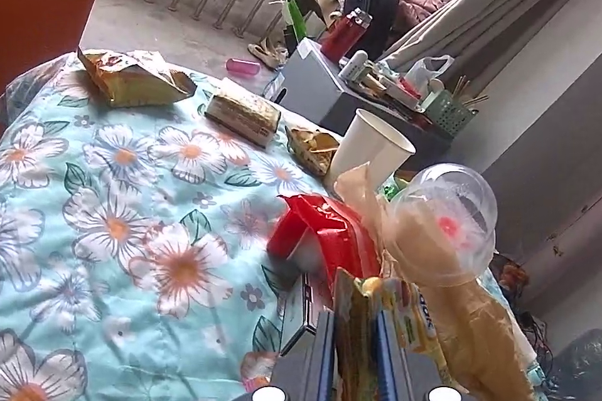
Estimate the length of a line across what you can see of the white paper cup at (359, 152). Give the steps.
True size ≈ 6.2 cm
Edge pixels: (340, 143), (395, 170)
Apparent size = √((395 − 340)² + (170 − 143)²) = 61 px
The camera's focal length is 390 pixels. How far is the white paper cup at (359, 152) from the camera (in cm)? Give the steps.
Distance = focal length × true size ÷ apparent size = 390 × 6.2 ÷ 61 = 39.6 cm
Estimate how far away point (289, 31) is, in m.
1.410
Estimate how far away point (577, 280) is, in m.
1.600
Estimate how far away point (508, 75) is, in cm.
136.4
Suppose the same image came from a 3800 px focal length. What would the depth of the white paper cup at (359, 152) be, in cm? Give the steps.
Distance = focal length × true size ÷ apparent size = 3800 × 6.2 ÷ 61 = 386.2 cm
